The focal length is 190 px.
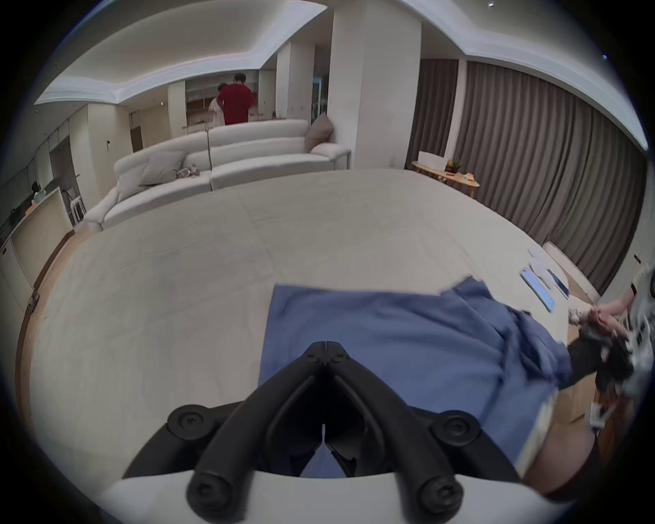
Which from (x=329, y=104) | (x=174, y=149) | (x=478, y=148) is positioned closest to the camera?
(x=174, y=149)

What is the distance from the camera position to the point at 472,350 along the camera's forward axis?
220 mm

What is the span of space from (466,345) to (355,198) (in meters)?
0.511

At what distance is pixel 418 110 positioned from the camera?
2.593 meters

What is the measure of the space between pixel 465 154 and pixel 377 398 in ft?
11.890

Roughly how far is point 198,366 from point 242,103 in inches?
128.14

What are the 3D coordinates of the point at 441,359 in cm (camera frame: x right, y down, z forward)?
(15.7, 13.4, 21.5)

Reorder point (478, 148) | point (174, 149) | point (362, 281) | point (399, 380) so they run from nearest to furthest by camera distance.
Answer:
point (399, 380), point (362, 281), point (174, 149), point (478, 148)

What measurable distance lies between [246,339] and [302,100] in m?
3.790

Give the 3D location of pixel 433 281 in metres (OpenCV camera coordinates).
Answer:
(0.201, 0.037, 0.332)

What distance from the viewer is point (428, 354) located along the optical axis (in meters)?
0.222

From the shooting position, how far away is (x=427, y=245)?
42.1cm

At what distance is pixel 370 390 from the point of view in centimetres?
6.9

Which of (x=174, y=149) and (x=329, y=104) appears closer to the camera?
(x=174, y=149)

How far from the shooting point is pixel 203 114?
3270 millimetres

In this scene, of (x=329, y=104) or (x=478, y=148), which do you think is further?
(x=478, y=148)

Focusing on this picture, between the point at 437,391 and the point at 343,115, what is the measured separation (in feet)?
7.150

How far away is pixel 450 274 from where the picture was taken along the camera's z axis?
34.9 centimetres

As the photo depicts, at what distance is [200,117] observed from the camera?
10.767ft

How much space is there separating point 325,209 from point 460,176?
1.907 meters

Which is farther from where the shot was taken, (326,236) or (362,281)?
(326,236)

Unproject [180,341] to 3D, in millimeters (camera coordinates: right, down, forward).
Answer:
(-215, 116, 214)

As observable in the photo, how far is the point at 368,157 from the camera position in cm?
176.9
